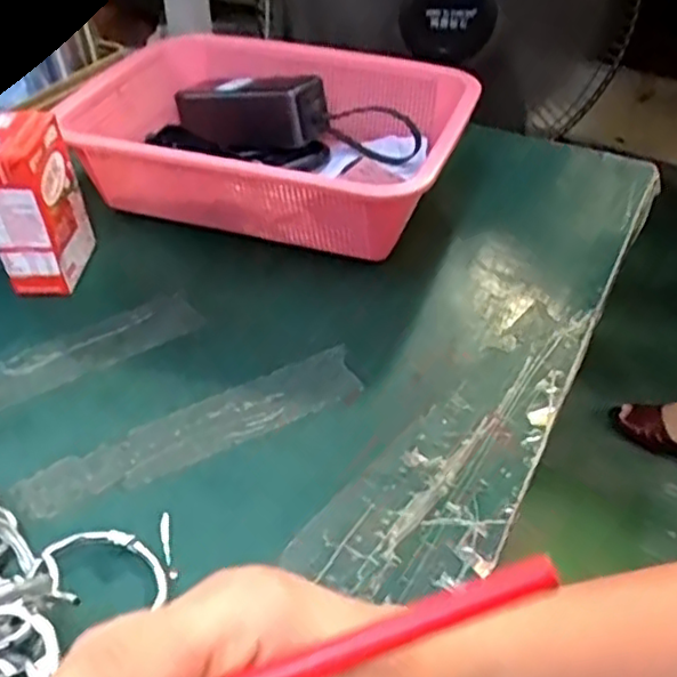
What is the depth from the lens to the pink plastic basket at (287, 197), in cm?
58.6
